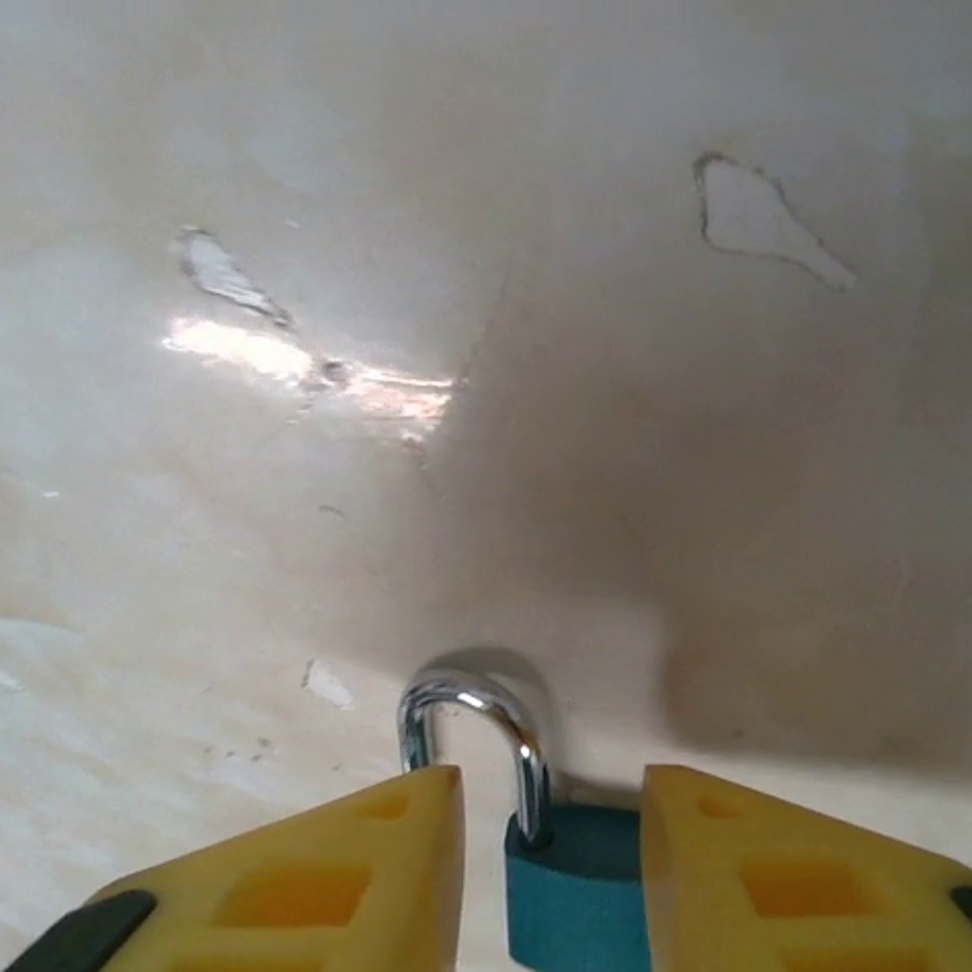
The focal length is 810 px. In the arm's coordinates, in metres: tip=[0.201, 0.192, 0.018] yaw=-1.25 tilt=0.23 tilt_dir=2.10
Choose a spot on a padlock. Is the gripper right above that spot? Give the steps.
Padlock: at (577, 927)
Going straight down, the gripper lands at: (570, 740)
Error right in the image: about 0.003 m
Error up in the image: about -0.022 m
Image right, in the arm's axes = (cos(yaw), sin(yaw)) = (cos(-1.25), sin(-1.25)) = (0.315, -0.949)
Image up, in the arm's axes = (-sin(yaw), cos(yaw)) = (0.949, 0.315)
Move = error right * image right + error up * image up = 0.003 * (0.315, -0.949) + (-0.022) * (0.949, 0.315) = (-0.020, -0.010) m
New position = tip + move = (0.201, 0.192) + (-0.020, -0.010) = (0.181, 0.182) m
Length of the move = sqrt((-0.020)^2 + (-0.010)^2) = 0.022 m
Lined up (within 0.02 m)? 0.022 >= 0.02, so no
